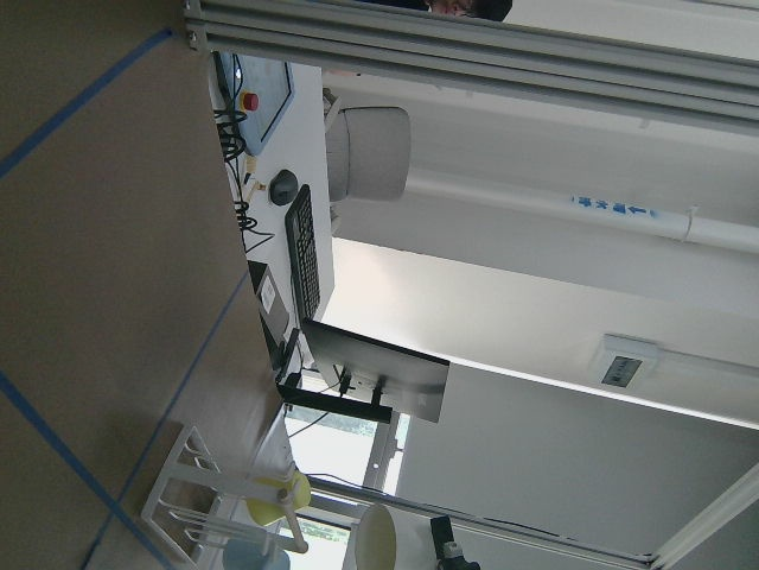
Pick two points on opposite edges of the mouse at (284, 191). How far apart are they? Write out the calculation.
True size ≈ 6.6 cm
Edge pixels: (284, 170), (284, 204)
Apparent size = 204 - 170 = 34 px
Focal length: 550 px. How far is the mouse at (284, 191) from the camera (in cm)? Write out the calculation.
Distance = focal length * true size / apparent size = 550 * 6.6 / 34 = 106.8 cm
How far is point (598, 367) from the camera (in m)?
2.742
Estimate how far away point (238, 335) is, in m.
0.774
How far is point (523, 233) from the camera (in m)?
2.561
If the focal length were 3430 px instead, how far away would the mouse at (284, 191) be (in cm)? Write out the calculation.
Distance = focal length * true size / apparent size = 3430 * 6.6 / 34 = 665.8 cm
